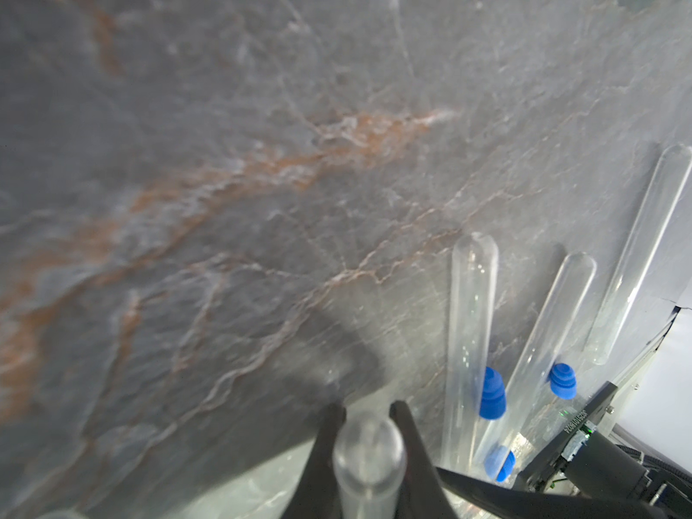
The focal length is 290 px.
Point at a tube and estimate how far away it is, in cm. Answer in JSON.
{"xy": [677, 157], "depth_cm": 15.4}
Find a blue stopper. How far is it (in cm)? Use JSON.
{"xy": [562, 375], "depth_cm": 19.6}
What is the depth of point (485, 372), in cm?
13.2
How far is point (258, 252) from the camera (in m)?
0.061
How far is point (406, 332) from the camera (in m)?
0.098
